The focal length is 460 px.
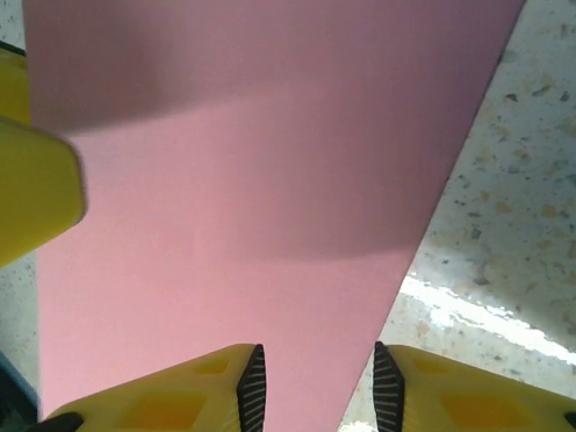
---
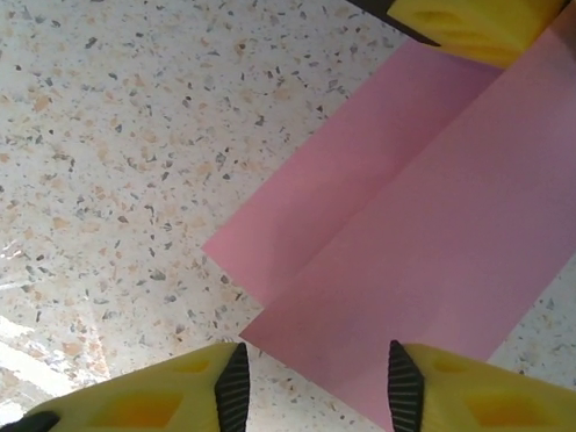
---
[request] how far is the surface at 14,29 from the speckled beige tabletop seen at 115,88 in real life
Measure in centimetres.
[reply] 3.6 centimeters
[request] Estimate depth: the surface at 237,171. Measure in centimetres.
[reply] 14.8 centimeters
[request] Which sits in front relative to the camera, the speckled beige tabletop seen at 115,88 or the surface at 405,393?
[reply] the surface at 405,393
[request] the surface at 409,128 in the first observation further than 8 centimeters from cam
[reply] yes
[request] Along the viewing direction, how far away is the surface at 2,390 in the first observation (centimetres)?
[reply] 39.8 centimeters
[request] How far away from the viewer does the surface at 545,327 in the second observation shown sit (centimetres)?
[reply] 15.4 centimeters
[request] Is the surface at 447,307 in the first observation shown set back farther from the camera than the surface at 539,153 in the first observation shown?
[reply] yes
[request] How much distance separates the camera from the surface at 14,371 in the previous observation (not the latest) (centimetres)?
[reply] 39.3 centimeters
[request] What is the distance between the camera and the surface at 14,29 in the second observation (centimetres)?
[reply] 14.4 centimeters
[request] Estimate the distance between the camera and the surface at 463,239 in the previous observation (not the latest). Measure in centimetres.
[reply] 10.5 centimeters
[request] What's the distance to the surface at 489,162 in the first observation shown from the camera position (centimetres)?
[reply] 9.7 centimeters
